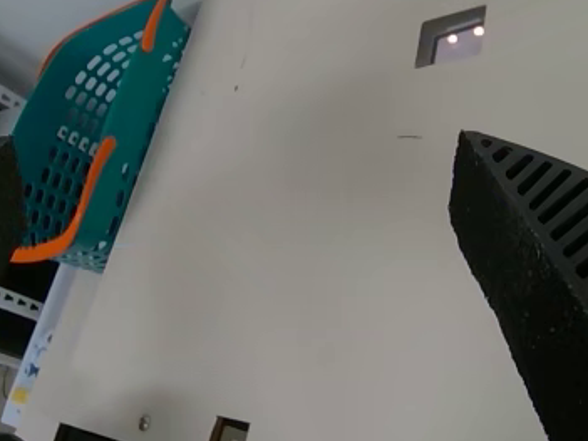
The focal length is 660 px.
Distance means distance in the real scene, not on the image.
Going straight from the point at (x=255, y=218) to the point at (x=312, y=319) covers 12.9 cm.
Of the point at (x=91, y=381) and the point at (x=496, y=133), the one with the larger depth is the point at (x=91, y=381).
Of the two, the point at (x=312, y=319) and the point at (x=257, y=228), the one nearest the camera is the point at (x=312, y=319).
